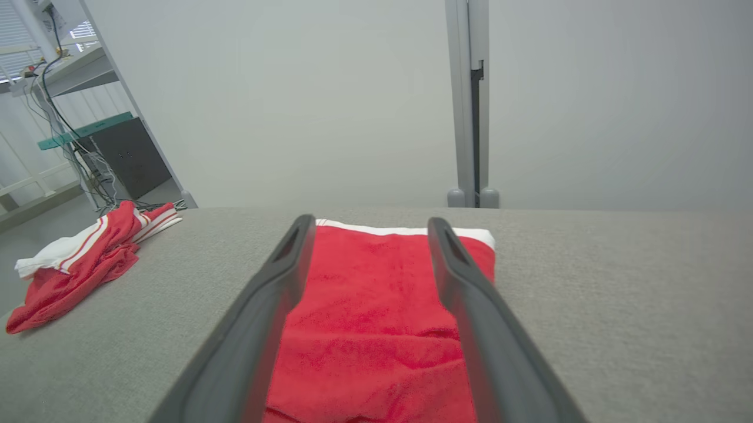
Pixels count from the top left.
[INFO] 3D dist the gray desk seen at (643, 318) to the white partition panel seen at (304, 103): 66.8 centimeters
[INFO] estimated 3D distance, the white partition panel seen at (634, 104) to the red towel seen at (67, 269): 85.3 centimeters
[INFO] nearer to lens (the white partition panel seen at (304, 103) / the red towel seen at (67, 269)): the red towel
